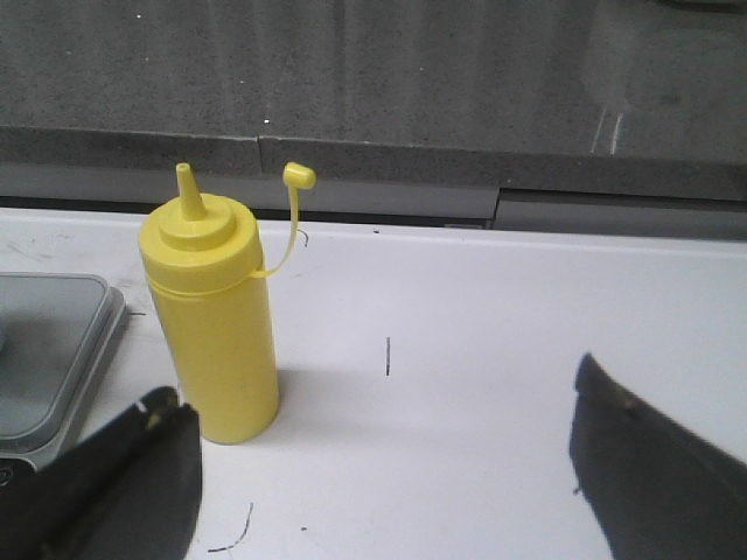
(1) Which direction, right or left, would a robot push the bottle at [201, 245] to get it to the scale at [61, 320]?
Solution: left
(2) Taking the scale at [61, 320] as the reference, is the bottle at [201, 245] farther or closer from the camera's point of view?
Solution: closer
